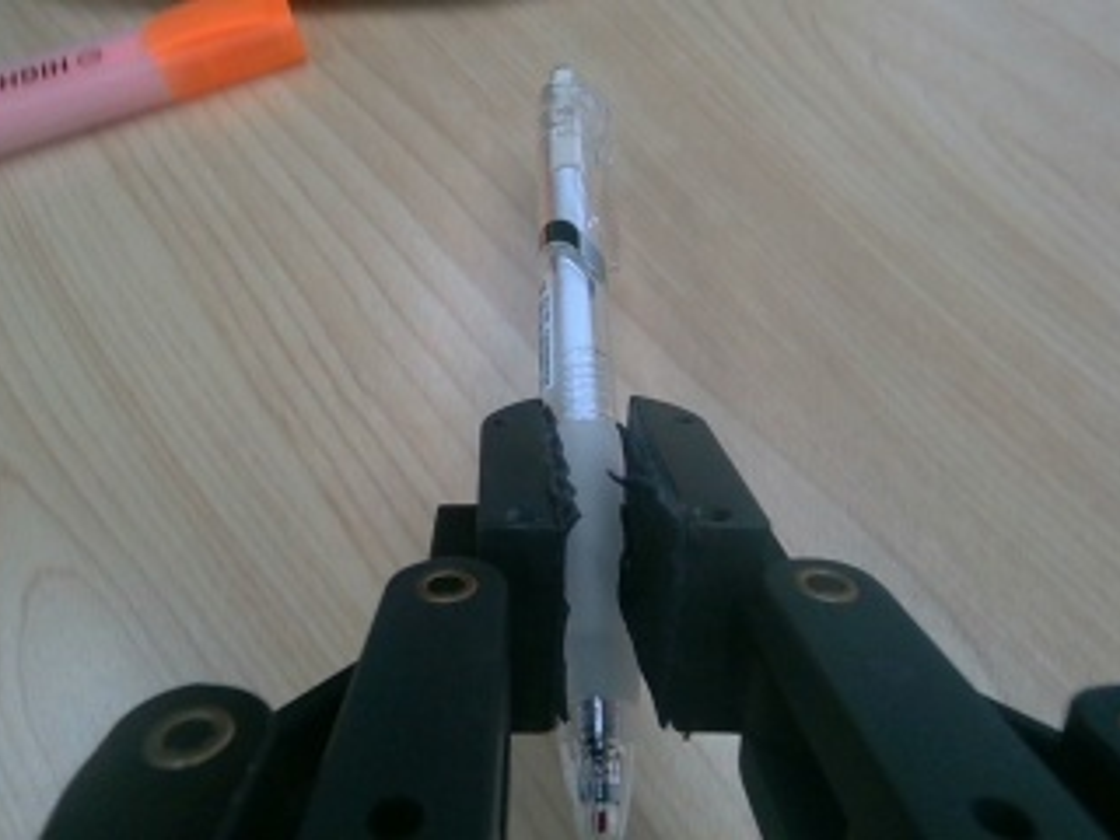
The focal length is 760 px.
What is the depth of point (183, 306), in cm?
18.3
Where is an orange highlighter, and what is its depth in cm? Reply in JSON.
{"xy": [75, 85], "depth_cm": 20.4}
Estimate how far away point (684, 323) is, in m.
0.17
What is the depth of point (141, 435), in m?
0.17
